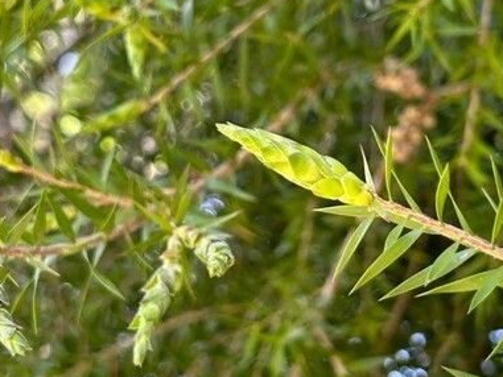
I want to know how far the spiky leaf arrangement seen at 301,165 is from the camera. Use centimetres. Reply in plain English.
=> The distance from the camera to the spiky leaf arrangement seen at 301,165 is 21.5 centimetres.
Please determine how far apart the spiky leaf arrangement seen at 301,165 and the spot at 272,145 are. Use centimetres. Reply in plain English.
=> In the real scene, the spiky leaf arrangement seen at 301,165 and the spot at 272,145 are separated by 0.5 centimetres, point to point.
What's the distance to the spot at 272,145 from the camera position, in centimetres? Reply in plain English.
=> From the viewpoint of this photo, the spot at 272,145 is 21.4 centimetres away.
